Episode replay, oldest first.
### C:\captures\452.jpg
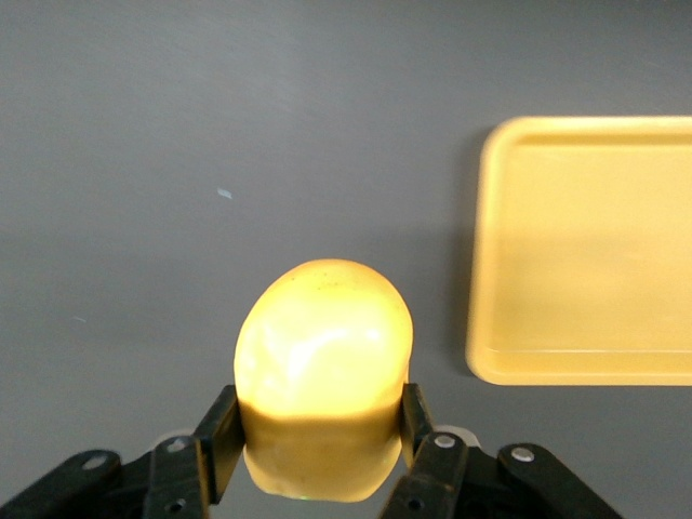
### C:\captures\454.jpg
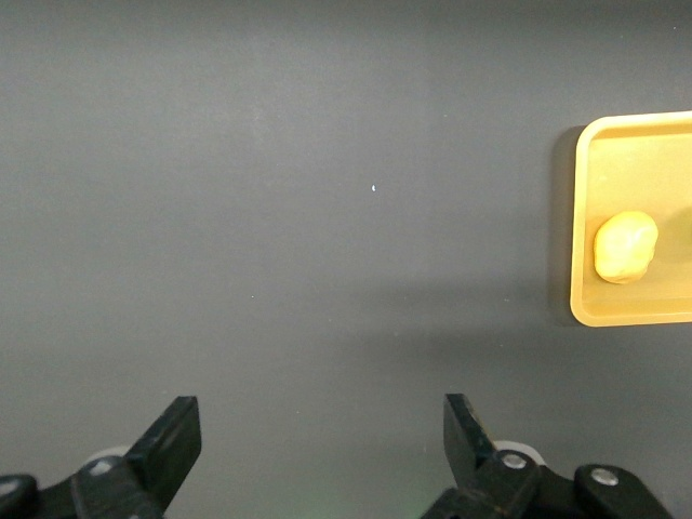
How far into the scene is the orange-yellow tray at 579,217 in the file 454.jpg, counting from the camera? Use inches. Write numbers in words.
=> twenty inches
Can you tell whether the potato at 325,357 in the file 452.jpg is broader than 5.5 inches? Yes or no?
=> no
